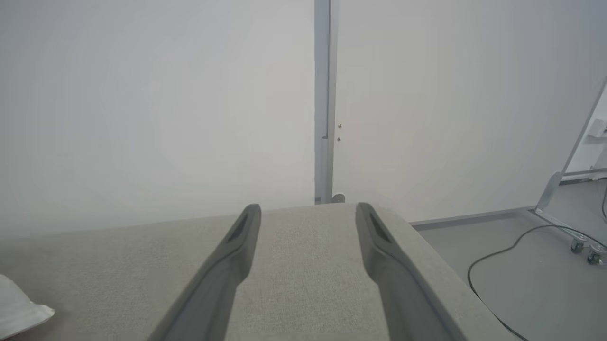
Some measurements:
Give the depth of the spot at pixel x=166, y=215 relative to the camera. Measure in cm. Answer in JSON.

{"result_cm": 59.4}

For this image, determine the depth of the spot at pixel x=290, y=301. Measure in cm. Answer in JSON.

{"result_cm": 30.7}

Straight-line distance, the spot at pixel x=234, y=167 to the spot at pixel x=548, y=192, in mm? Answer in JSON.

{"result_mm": 1196}

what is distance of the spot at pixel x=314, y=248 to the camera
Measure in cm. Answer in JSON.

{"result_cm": 40.3}

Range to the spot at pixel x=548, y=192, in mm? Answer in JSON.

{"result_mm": 885}

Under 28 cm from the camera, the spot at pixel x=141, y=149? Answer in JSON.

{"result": false}

